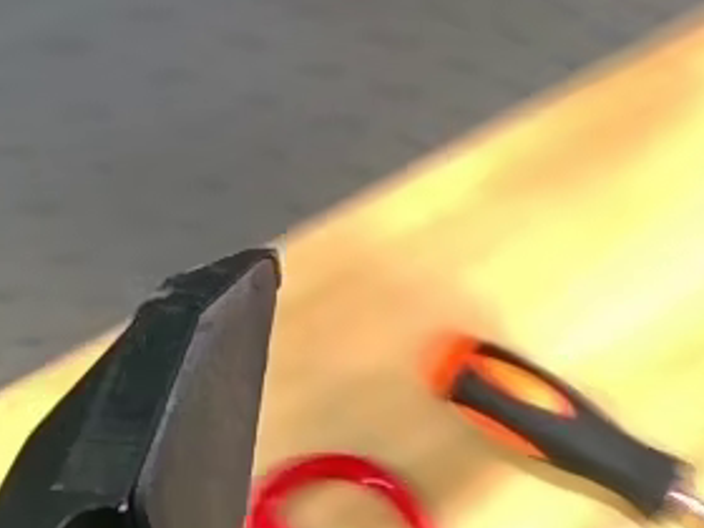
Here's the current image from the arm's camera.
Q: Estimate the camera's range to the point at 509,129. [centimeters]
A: 37.6
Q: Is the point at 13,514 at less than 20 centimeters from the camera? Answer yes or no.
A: Yes.
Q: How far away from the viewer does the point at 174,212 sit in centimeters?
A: 32.2
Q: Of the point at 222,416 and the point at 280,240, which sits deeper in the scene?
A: point at 280,240
